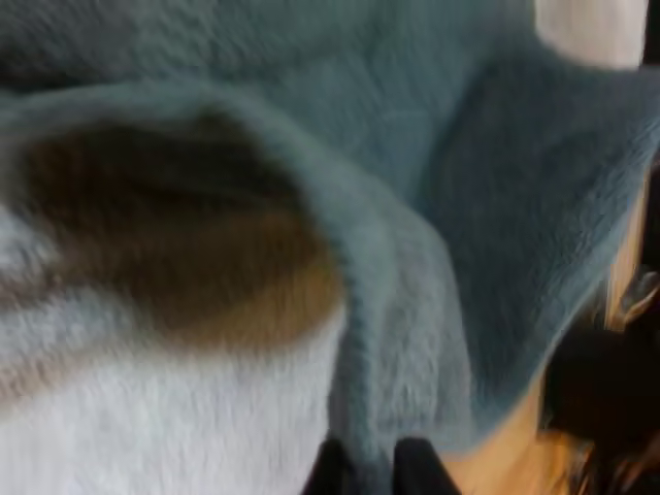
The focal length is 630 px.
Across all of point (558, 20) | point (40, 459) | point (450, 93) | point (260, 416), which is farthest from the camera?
point (558, 20)

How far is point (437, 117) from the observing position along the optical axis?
0.610ft

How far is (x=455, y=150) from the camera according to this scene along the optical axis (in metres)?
0.190

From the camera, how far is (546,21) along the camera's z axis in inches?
14.36

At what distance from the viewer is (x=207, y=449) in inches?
7.96

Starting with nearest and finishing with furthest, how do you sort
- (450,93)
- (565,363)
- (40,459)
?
(40,459), (450,93), (565,363)

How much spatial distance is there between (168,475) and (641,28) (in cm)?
50.7

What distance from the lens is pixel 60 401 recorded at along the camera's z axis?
0.513 feet

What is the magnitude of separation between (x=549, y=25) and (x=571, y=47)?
0.163 feet

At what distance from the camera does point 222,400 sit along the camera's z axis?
0.204m

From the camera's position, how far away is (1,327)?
9.7 cm

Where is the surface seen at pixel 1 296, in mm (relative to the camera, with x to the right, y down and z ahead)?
(-52, 6, 97)

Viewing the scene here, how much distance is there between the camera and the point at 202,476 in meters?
0.202

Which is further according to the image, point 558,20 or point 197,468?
point 558,20

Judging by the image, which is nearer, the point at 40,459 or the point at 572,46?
the point at 40,459

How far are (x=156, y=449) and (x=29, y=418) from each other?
0.043m

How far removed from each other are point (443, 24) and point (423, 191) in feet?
0.157

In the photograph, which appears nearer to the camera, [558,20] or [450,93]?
[450,93]

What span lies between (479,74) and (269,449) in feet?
0.484

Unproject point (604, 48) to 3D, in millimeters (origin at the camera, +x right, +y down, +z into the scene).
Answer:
(191, -154, 465)

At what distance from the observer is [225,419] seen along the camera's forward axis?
8.13 inches

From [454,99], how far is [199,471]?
14.0 cm

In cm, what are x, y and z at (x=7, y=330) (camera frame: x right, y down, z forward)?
(-5.2, 1.1, 9.8)
